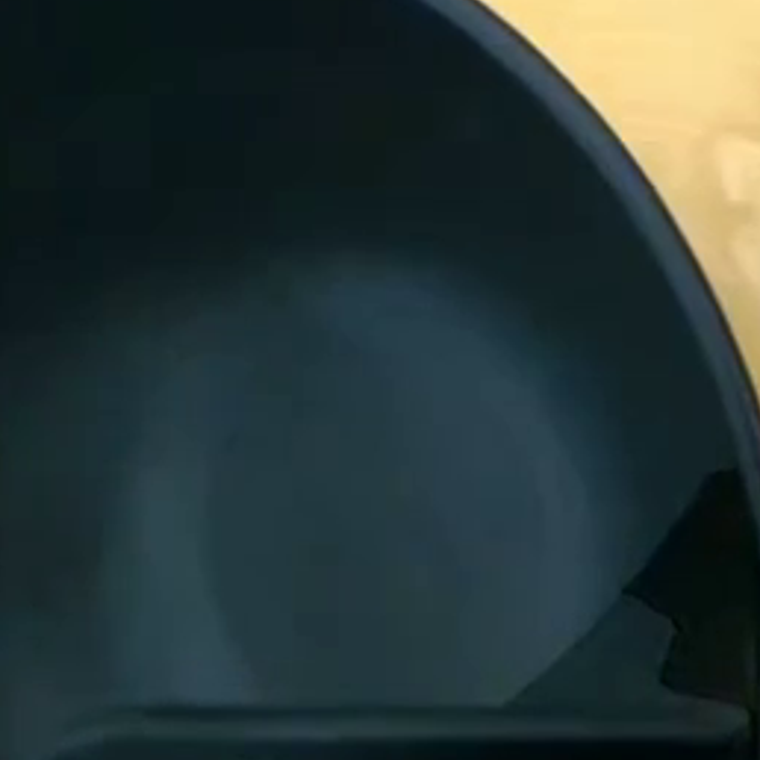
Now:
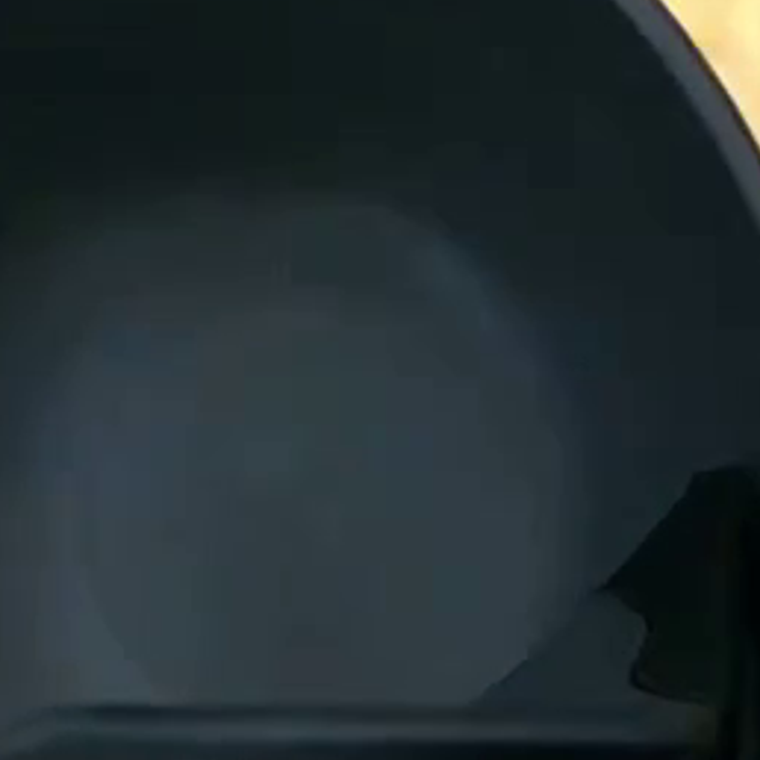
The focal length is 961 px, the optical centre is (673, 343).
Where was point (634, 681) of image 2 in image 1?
on the gripper
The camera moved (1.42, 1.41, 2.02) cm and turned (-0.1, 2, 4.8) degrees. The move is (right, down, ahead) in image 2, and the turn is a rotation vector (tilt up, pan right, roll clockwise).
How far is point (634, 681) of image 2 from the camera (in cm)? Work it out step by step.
In image 1: it moves with the camera, so can't triangulate
Estimated depth ≈ 6.0 cm
